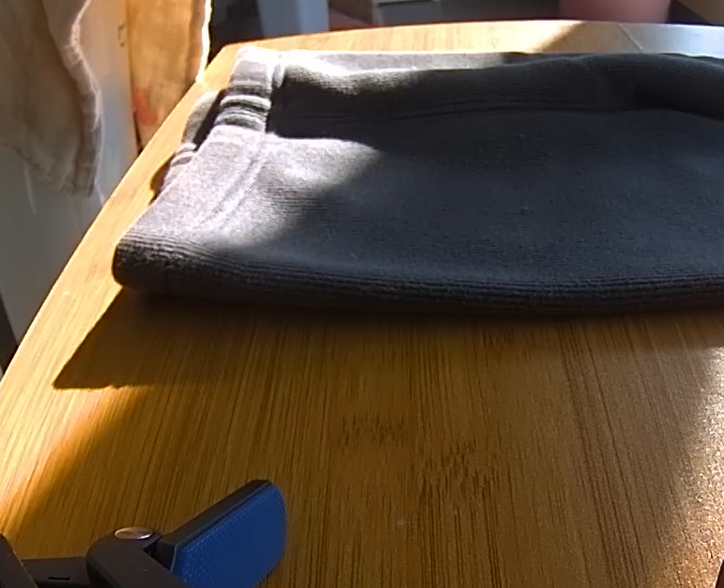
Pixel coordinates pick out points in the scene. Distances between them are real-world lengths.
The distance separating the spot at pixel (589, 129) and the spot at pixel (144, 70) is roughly 284 millimeters.
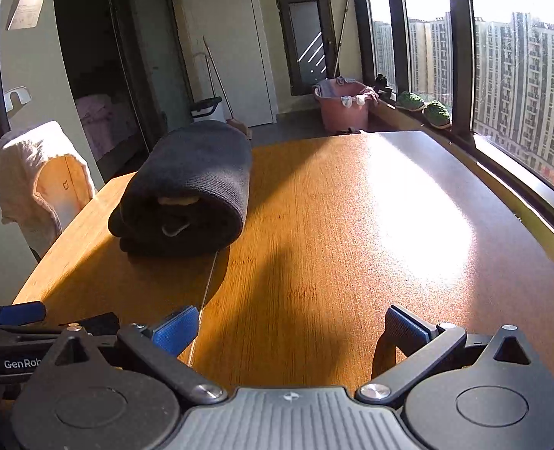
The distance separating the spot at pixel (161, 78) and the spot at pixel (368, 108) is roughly 1596 millimeters.
